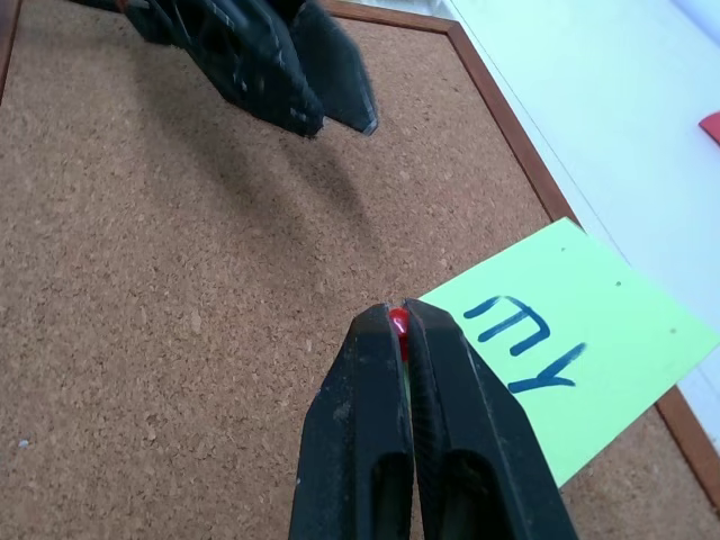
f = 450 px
<question>Identify the one closer to the camera: the spot at 613,488 or the green note seen at 574,348.</question>
<answer>The green note seen at 574,348</answer>
<question>What's the depth to the spot at 44,64? A rough figure will do. Say it as you would aloud.</question>
<answer>Eight inches</answer>
<question>Judge whether the spot at 635,437 lies more than 5 inches away from the camera.</question>
<answer>Yes</answer>
